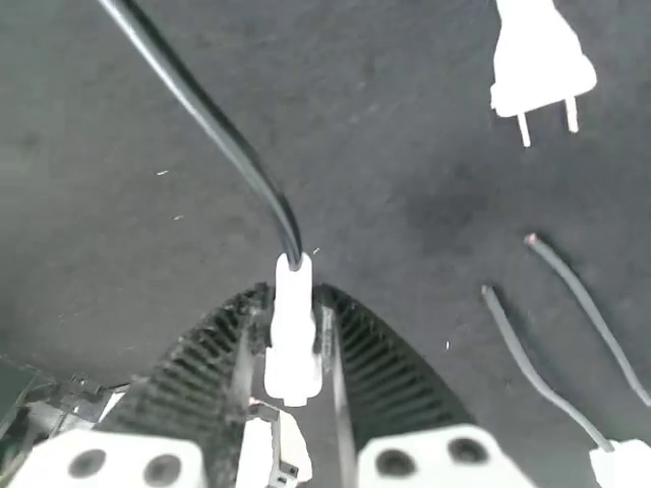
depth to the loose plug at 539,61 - 11.9 cm.
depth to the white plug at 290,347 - 12.2 cm.
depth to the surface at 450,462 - 7.5 cm.
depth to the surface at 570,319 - 18.7 cm.
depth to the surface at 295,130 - 15.0 cm.
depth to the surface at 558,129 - 14.0 cm.
